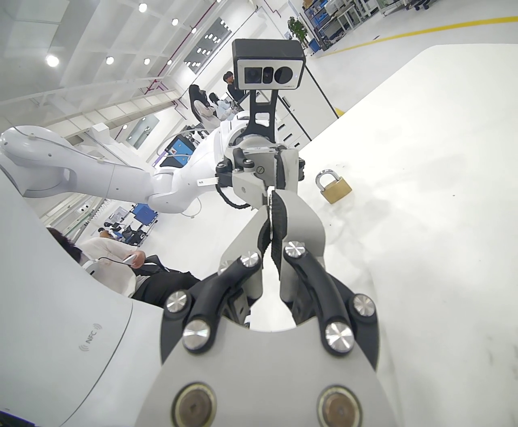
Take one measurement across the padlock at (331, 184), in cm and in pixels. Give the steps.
Physical span ≈ 4.3 cm
Endpoints: (321, 193), (341, 176)
Span in the image = √((341 - 321)² + (193 - 176)²) = 26 px
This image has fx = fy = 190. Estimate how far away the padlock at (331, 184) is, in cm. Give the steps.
Distance from the camera = focal length · physical span / span in the image = 190 · 4.3 / 26 = 31.4 cm
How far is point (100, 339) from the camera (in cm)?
26.4
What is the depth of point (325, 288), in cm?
7.2
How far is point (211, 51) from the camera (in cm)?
549.4
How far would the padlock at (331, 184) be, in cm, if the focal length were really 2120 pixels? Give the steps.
Distance from the camera = focal length · physical span / span in the image = 2120 · 4.3 / 26 = 350.6 cm
